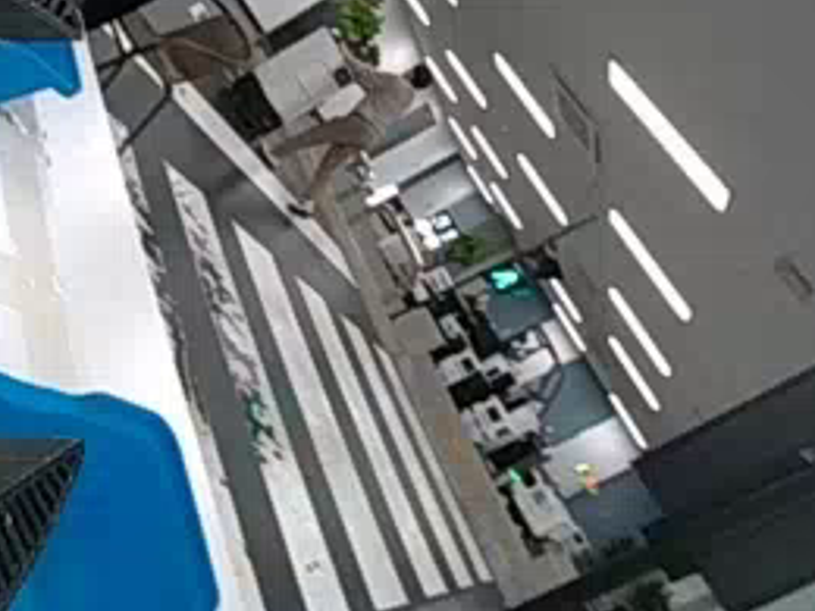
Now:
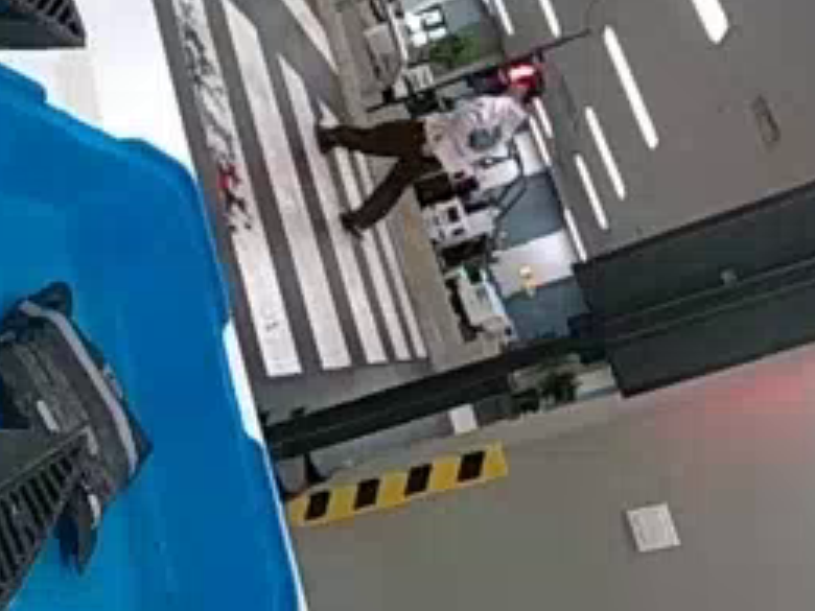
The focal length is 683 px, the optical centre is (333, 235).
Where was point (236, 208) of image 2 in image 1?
[264, 436]
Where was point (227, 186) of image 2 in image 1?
[252, 414]
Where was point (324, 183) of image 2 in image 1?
[355, 399]
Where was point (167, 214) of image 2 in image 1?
[140, 476]
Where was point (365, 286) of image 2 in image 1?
[412, 507]
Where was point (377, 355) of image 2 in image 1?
[436, 587]
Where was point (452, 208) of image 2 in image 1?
[492, 407]
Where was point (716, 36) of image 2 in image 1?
[719, 204]
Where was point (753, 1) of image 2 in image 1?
[745, 167]
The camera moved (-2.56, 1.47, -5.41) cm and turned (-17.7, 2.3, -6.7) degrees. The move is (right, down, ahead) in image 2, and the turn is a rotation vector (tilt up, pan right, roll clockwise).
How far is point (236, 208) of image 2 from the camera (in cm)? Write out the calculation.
Match in image 1: (264, 436)
Lens distortion: small
Without the rotation = (264, 436) rotated by (17.7, -2.3, 6.7) degrees = (229, 210)
Parallax in x = 229 − 236 = -7 px, too small to triangulate
Depth ≈ 300.8 cm
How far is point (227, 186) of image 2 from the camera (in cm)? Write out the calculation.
Match in image 1: (252, 414)
Lens distortion: small
Without the rotation = (252, 414) rotated by (17.7, -2.3, 6.7) degrees = (219, 188)
Parallax in x = 219 − 227 = -8 px, too small to triangulate
Depth ≈ 298.6 cm
